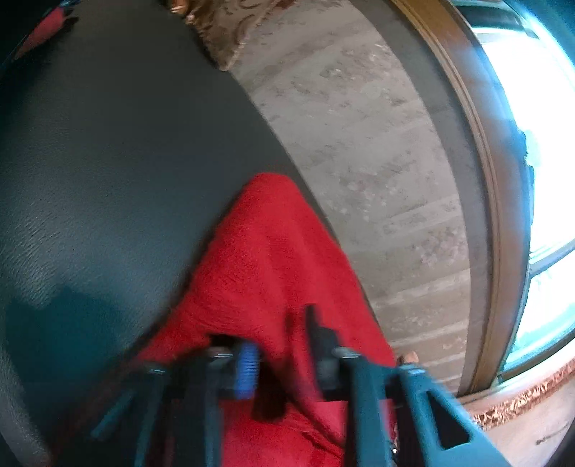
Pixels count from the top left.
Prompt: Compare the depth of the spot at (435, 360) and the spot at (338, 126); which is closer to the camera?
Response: The spot at (338, 126).

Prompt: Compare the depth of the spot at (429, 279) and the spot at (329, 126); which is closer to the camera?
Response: The spot at (329, 126).

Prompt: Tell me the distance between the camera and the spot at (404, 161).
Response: Around 332 mm.

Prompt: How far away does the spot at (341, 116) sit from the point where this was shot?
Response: Around 329 mm.

